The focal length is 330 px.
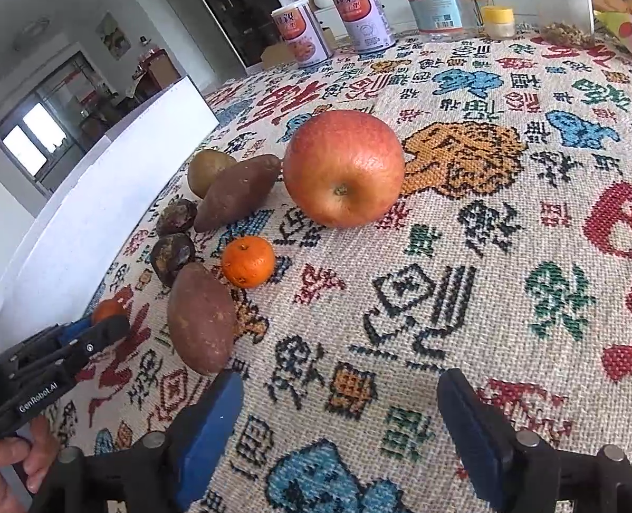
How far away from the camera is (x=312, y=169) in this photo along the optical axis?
0.158 meters

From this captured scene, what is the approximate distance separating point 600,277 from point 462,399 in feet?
0.322

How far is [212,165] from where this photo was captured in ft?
0.879

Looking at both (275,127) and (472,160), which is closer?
(472,160)

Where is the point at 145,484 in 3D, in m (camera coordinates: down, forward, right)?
(0.050, 0.052, -0.040)

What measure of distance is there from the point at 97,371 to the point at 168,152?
0.966 feet

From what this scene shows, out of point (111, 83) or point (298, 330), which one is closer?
point (298, 330)

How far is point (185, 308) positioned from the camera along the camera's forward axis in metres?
0.156

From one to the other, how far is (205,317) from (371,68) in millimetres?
373

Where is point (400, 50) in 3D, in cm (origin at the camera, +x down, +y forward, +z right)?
(-29.5, 38.1, 11.2)

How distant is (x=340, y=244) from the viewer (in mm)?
190

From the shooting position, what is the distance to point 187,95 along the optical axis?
16.08 inches

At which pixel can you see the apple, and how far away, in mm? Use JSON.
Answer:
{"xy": [344, 168], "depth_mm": 153}

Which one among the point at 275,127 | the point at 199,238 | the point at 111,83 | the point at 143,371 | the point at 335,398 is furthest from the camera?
the point at 111,83

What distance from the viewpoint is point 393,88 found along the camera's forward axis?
0.297 metres

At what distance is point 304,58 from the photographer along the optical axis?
473 millimetres

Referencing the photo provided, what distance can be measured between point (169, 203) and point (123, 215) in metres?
0.065

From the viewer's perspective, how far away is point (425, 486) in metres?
0.093
